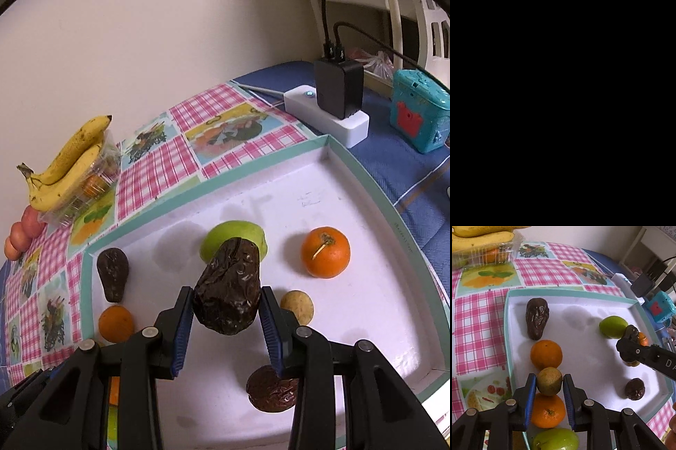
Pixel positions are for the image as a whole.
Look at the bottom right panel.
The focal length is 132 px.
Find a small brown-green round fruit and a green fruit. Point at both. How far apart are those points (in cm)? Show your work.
Small brown-green round fruit: at (549, 381), depth ~ 11.0 cm
Green fruit: at (555, 445), depth ~ 9.0 cm
Difference in the image plane ~ 5.7 cm
Depth difference = 11.0 - 9.0 = 2.0 cm
Straight-line distance = sqrt(difference in the image plane**2 + depth difference**2) = sqrt(5.7**2 + 2.0**2) = 6.0 cm
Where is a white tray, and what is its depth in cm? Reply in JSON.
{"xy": [591, 361], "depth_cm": 17.9}
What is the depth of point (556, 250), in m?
0.328
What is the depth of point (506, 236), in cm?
19.8
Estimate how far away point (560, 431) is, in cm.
10.4
